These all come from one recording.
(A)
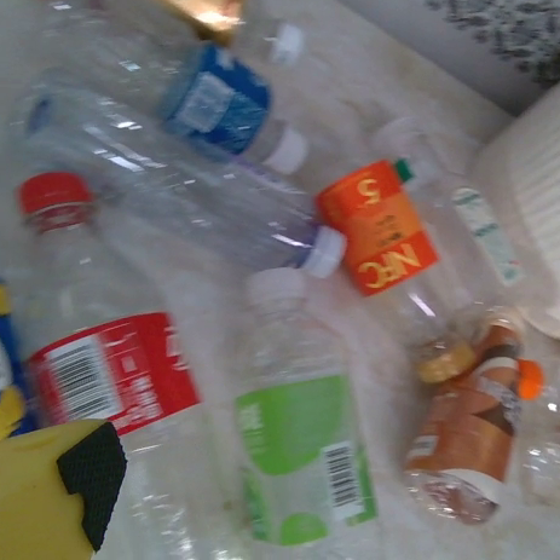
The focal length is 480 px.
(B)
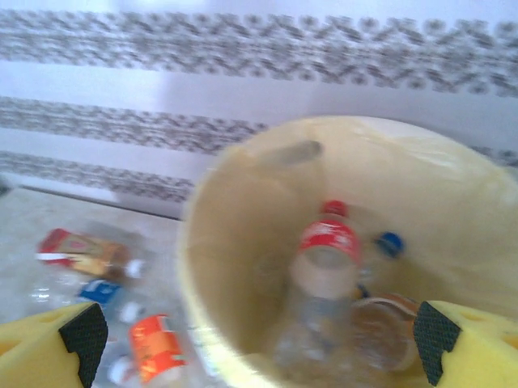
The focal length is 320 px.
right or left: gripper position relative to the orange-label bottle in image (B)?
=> right
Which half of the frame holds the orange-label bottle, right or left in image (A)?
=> right
